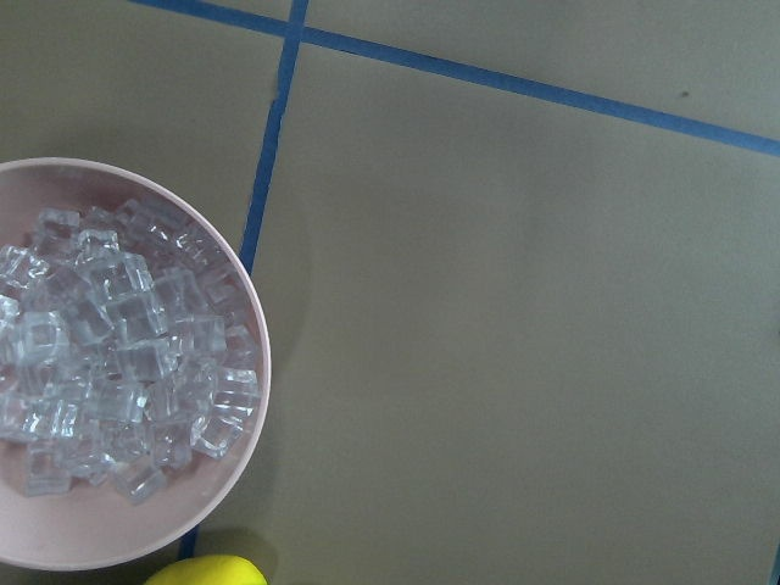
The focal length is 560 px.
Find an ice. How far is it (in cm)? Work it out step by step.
Position in the image: (137, 478)
Edges: (118, 491), (154, 466)
Apparent size = sqrt((154 - 118)^2 + (491 - 466)^2) = 44 px
Physical size ≈ 2.6 cm
Distance = focal length * physical size / apparent size = 560 * 2.6 / 44 = 33.1 cm
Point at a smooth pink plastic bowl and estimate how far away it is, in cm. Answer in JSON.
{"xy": [82, 529], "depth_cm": 30.6}
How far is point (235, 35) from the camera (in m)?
0.361
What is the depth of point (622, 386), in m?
0.386
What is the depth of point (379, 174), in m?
0.370
